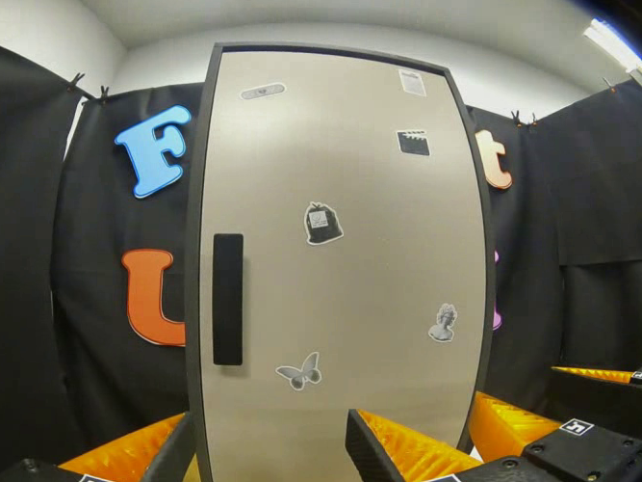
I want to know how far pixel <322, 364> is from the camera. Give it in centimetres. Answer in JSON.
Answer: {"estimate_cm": 28.4}
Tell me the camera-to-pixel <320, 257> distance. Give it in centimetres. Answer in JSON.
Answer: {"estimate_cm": 30.3}
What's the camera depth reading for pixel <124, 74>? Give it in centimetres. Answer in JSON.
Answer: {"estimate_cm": 84.7}
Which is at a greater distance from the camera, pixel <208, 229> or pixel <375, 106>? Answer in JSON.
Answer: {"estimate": "pixel <375, 106>"}
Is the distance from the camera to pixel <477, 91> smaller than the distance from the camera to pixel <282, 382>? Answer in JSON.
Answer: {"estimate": false}
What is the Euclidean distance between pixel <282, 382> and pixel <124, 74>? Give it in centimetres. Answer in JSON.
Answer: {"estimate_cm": 128.1}
